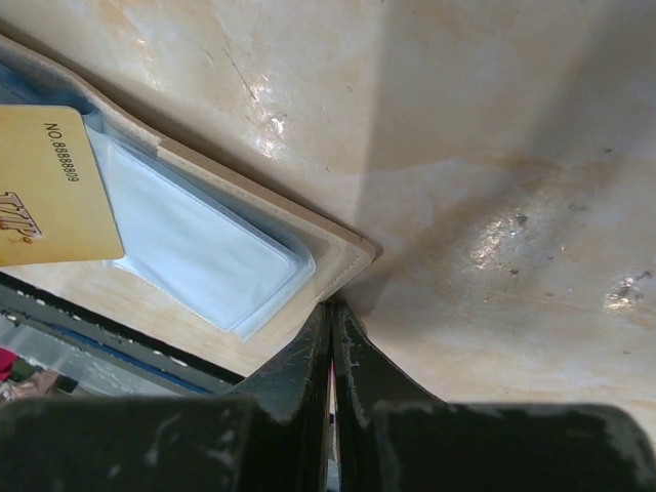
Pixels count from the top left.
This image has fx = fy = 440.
Is it the case that point column 4, row 373 lies farther from the camera than point column 342, row 206? Write 1 for yes and 0 for no.
1
Is it the case that point column 538, row 390 lies farther from the camera than point column 105, row 159? Write 1 for yes and 0 for no.
1
please estimate depth for point column 334, row 32
Point column 334, row 32 lies at roughly 7.0 centimeters from the camera.
Along the viewing direction, how far away is point column 385, row 94?
From where the picture was taken, point column 385, row 94 is about 7.5 centimeters away.
